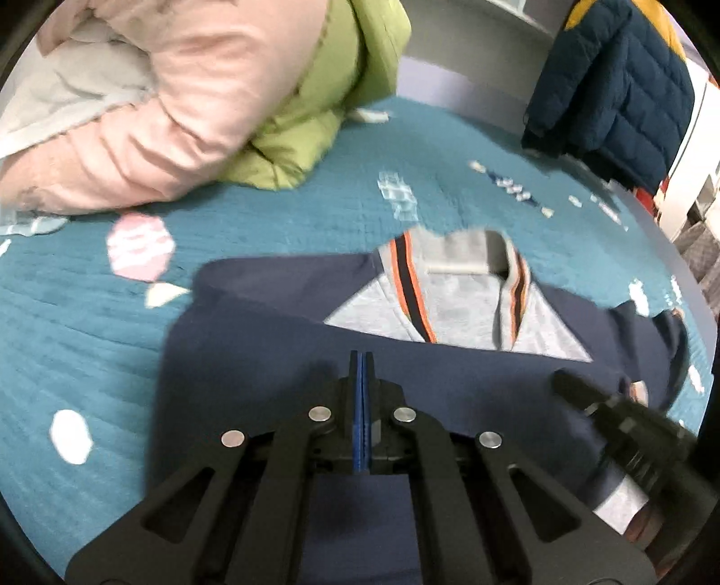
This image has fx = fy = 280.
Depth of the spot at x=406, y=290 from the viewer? About 188 mm
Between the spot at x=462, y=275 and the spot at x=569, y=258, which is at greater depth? The spot at x=569, y=258
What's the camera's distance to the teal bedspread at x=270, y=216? About 232 mm
